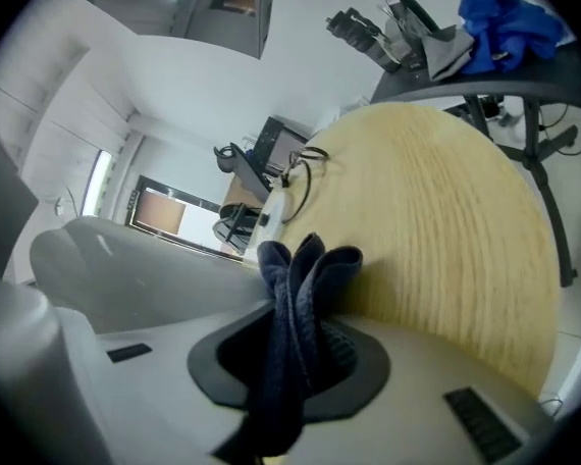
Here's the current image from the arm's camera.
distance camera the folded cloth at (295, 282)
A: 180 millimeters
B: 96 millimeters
B
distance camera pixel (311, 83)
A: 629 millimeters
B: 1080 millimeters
A
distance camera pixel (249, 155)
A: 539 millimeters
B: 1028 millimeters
B
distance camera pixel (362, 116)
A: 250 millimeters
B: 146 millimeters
B
